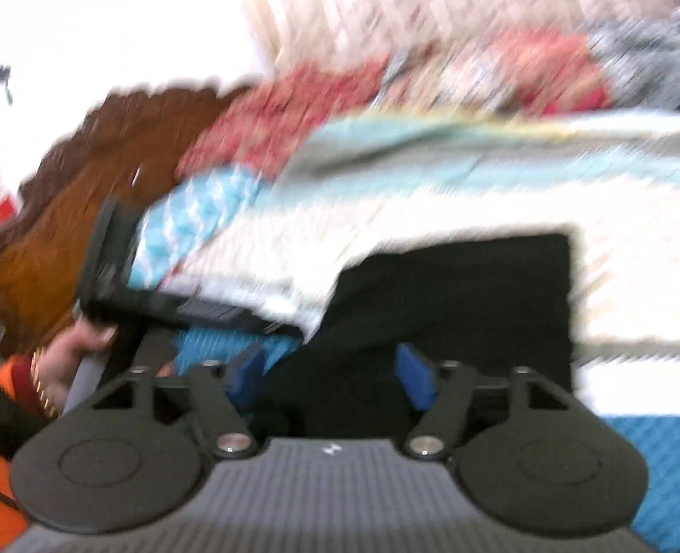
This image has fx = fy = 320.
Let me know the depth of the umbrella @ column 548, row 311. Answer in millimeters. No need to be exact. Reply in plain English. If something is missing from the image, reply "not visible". not visible
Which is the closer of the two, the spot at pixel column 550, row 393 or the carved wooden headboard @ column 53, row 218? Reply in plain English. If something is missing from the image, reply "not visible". Closer: the spot at pixel column 550, row 393
